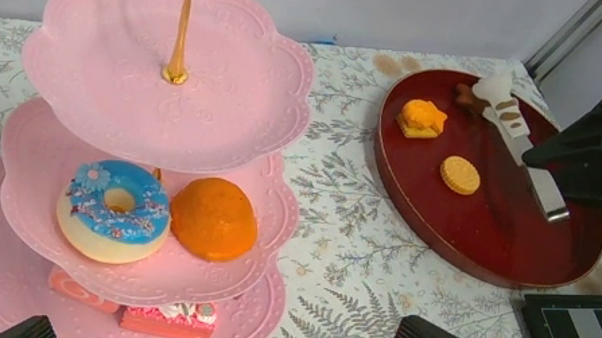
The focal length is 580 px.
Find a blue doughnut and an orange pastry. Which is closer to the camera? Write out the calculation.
Blue doughnut: at (135, 226), depth: about 34.4 cm
Orange pastry: at (210, 209), depth: about 37.8 cm
Compare the depths: 34.4 < 37.8
Closer: blue doughnut
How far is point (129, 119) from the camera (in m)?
0.292
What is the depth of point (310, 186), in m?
0.591
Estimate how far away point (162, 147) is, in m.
0.285
